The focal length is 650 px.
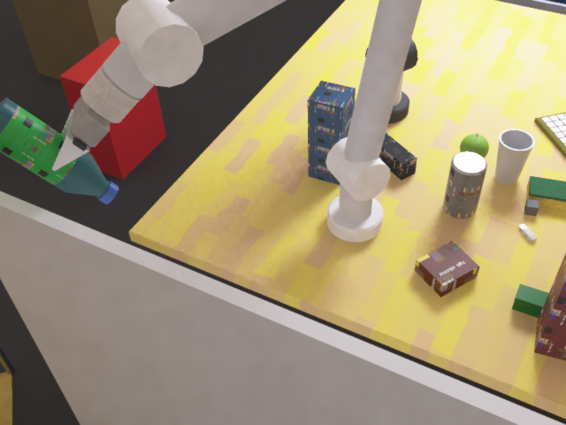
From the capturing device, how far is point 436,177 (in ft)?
4.466

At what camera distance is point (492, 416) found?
2.050 ft

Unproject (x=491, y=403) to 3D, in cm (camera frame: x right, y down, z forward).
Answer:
(20.2, 18.5, 62.9)

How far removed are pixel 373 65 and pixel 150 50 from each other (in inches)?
15.46

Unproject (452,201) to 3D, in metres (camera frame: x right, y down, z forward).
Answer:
(0.326, -0.021, 1.251)

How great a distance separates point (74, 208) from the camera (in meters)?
2.245

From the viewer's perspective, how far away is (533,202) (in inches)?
49.93

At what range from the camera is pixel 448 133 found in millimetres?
1462

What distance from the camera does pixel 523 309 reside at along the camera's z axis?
1.108 metres

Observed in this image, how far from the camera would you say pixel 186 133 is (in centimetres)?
251.5

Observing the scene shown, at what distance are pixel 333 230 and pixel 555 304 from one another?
0.429 m

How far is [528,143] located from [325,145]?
0.408 meters

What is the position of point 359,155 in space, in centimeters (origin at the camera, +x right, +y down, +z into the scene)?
(13.2, -9.8, 112.0)

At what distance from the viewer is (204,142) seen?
2473 millimetres

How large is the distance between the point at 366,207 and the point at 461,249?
0.187 meters

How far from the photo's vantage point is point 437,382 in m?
0.647
